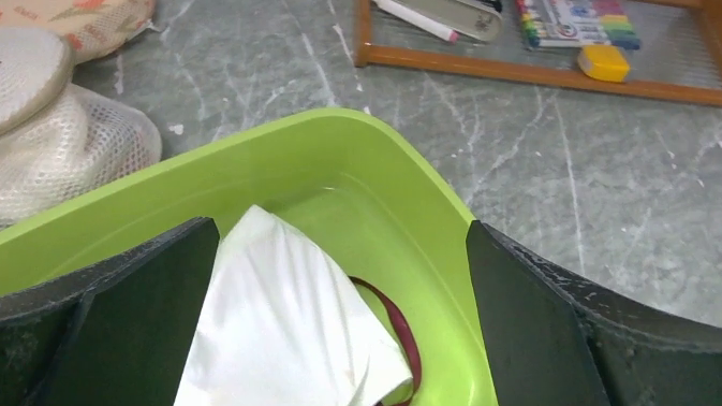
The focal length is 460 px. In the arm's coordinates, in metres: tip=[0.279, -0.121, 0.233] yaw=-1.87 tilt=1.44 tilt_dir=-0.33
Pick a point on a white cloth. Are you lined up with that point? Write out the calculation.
White cloth: at (282, 345)
Going straight down, the gripper lands at: (300, 342)
Gap right in the picture ≈ -0.011 m
Gap up in the picture ≈ -0.004 m
Picture right, in the arm's axes = (cos(yaw), sin(yaw)) = (cos(-1.87), sin(-1.87)) = (-0.295, -0.956)
Picture up, in the arm's axes = (-sin(yaw), cos(yaw)) = (0.956, -0.295)
Move = gap right · picture right + gap up · picture up = -0.011 · (-0.295, -0.956) + (-0.004) · (0.956, -0.295) = (-0.001, 0.012) m
New position = tip + move = (0.279, -0.121) + (-0.001, 0.012) = (0.278, -0.109) m
Length of the move = √((-0.001)² + 0.012²) = 0.012 m
Lined up (within 0.02 m)? 0.012 < 0.02, so yes
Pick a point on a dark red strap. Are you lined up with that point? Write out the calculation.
Dark red strap: at (404, 334)
Going straight down, the gripper lands at: (300, 342)
Gap right in the picture ≈ 0.081 m
Gap up in the picture ≈ 0.017 m
Picture right, in the arm's axes = (cos(yaw), sin(yaw)) = (cos(-1.87), sin(-1.87)) = (-0.295, -0.956)
Picture up, in the arm's axes = (-sin(yaw), cos(yaw)) = (0.956, -0.295)
Move = gap right · picture right + gap up · picture up = 0.081 · (-0.295, -0.956) + 0.017 · (0.956, -0.295) = (-0.008, -0.082) m
New position = tip + move = (0.279, -0.121) + (-0.008, -0.082) = (0.271, -0.203) m
Length of the move = √((-0.008)² + (-0.082)²) = 0.082 m
Lined up (within 0.02 m)? 0.082 ≥ 0.02, so no
